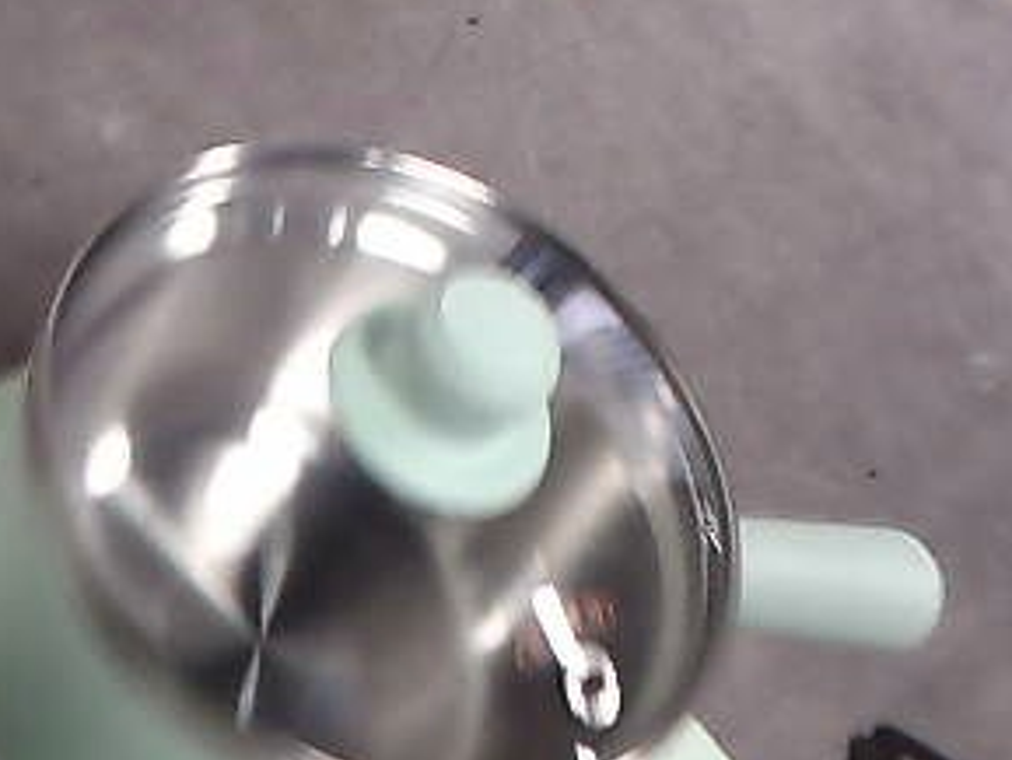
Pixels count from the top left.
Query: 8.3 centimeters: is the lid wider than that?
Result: Yes
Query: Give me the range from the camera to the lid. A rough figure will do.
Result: 31 centimeters
